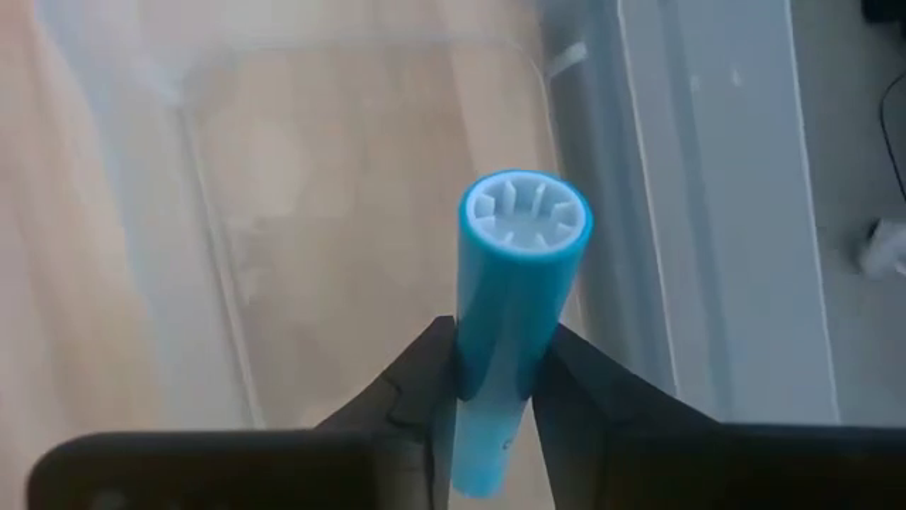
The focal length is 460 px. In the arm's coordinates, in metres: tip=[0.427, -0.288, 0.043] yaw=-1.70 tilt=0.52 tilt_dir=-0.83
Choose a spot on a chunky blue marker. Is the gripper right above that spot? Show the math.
Chunky blue marker: at (517, 296)
Going straight down, the gripper lands at: (427, 316)
Gap right in the image: about -0.013 m (as if seen from straight overhead; perspective puts the point's pixel right of the landing spot)
Gap up in the image: about 0.011 m
Image right, in the arm's axes = (cos(yaw), sin(yaw)) = (cos(-1.70), sin(-1.70)) = (-0.129, -0.992)
Image up, in the arm's axes = (-sin(yaw), cos(yaw)) = (0.992, -0.129)
Move = gap right * image right + gap up * image up = -0.013 * (-0.129, -0.992) + 0.011 * (0.992, -0.129) = (0.013, 0.011) m
Target = tip + move = (0.427, -0.288) + (0.013, 0.011) = (0.440, -0.277) m
Length of the move = sqrt(0.013^2 + 0.011^2) = 0.017 m
Lined up (within 0.02 m)? 0.017 < 0.02, so yes
